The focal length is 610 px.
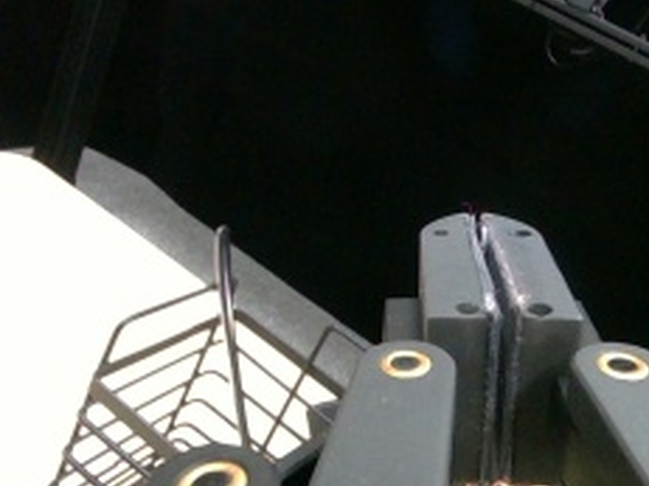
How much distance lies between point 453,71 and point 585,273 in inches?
19.01

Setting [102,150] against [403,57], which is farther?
[102,150]

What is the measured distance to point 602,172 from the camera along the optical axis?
3.547ft

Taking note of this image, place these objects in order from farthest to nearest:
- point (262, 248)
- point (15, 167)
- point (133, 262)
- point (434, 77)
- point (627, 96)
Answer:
1. point (262, 248)
2. point (434, 77)
3. point (627, 96)
4. point (15, 167)
5. point (133, 262)

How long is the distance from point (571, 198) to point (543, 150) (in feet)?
0.35

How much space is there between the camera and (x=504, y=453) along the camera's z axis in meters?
0.08

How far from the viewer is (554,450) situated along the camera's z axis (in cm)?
8.0

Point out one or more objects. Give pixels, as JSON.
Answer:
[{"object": "basket", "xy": [155, 428]}]

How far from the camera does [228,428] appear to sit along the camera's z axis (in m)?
0.40

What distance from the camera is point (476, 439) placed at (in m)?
0.08

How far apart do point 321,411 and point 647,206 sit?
0.90 m

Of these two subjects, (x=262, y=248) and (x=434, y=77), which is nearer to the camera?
(x=434, y=77)

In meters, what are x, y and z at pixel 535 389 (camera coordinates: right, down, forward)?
(0.028, 0.020, 0.079)

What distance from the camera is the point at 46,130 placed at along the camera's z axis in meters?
1.62

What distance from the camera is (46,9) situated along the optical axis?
1455mm

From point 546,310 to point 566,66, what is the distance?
3.713ft

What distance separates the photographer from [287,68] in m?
1.40

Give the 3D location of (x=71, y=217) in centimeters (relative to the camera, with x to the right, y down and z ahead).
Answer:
(-20.5, -2.1, 54.1)
